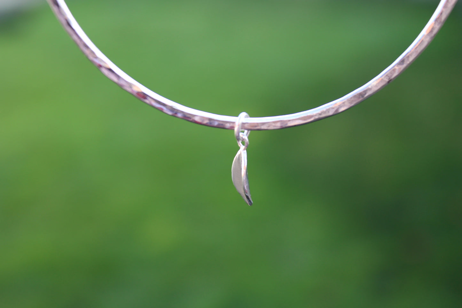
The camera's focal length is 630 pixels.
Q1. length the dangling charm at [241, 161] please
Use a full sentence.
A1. The actual length of the dangling charm at [241, 161] is close to 0.014 metres.

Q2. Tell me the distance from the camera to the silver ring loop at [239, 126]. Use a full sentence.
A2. The camera is separated from the silver ring loop at [239, 126] by 0.095 metres.

